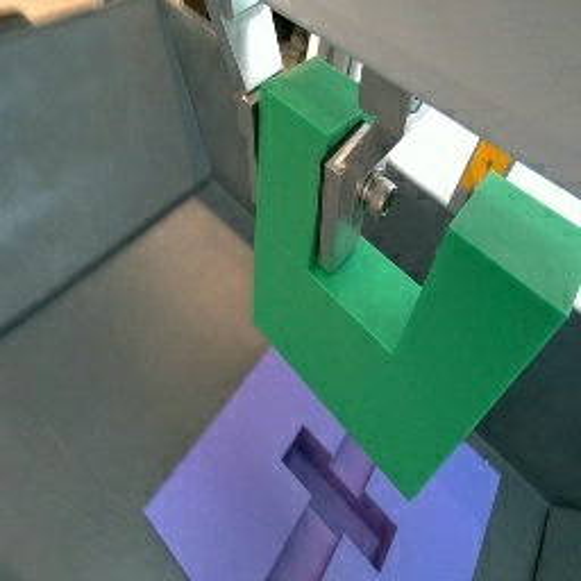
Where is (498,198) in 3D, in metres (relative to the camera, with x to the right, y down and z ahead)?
(0.058, -0.019, 0.095)

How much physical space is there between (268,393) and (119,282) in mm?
229

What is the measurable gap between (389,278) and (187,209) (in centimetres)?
42.5

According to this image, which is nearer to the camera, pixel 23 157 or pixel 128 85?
pixel 23 157

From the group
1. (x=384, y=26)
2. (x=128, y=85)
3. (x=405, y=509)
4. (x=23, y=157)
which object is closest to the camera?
(x=384, y=26)

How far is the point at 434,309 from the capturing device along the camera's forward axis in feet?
0.34

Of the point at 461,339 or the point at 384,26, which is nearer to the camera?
the point at 384,26

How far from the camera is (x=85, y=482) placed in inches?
13.04

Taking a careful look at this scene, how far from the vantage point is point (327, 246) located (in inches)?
5.07

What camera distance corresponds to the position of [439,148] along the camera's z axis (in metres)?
0.43

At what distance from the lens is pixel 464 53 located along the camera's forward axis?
0.06 m

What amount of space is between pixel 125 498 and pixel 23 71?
372 mm

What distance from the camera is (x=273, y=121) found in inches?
4.61

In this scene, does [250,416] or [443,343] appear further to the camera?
[250,416]

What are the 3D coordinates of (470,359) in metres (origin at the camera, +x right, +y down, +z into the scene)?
(0.054, 0.015, 0.101)

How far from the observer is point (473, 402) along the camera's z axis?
0.11 meters

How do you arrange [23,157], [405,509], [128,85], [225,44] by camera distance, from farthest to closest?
1. [128,85]
2. [23,157]
3. [405,509]
4. [225,44]

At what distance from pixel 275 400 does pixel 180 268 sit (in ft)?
0.67

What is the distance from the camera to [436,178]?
0.42m

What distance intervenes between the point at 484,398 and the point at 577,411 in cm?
33.1

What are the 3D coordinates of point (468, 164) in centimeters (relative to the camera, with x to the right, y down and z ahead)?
(20.6, -10.5, 39.2)

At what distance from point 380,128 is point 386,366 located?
0.203ft

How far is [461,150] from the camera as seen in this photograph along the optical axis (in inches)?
16.52
